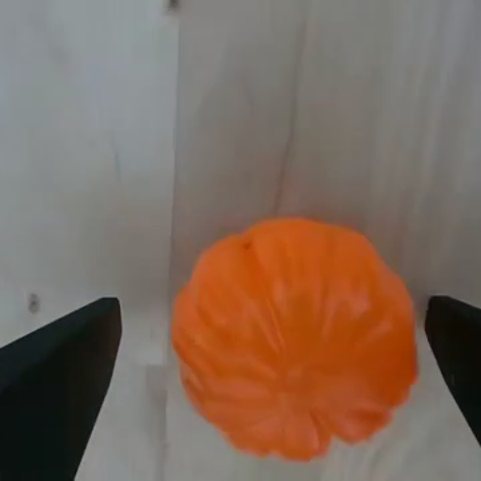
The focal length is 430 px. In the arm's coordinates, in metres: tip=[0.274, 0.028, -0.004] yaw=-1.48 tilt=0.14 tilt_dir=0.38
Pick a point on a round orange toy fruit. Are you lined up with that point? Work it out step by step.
Round orange toy fruit: pixel (294, 333)
Spot straight below the gripper: (278, 320)
Error right in the image ≈ 0.002 m
Error up in the image ≈ 0.009 m (measured parallel to the ground, though from here the point appears below the landing spot)
Image right, in the arm's axes = (cos(yaw), sin(yaw)) = (cos(-1.48), sin(-1.48)) = (0.091, -0.996)
Image up, in the arm's axes = (-sin(yaw), cos(yaw)) = (0.996, 0.091)
Move = error right × image right + error up × image up = 0.002 × (0.091, -0.996) + 0.009 × (0.996, 0.091) = (0.009, -0.001) m
Target = tip + move = (0.274, 0.028) + (0.009, -0.001) = (0.283, 0.027) m
Length of the move = √(0.009² + (-0.001)²) = 0.009 m
Lined up (within 0.02 m)? 0.009 < 0.02, so yes
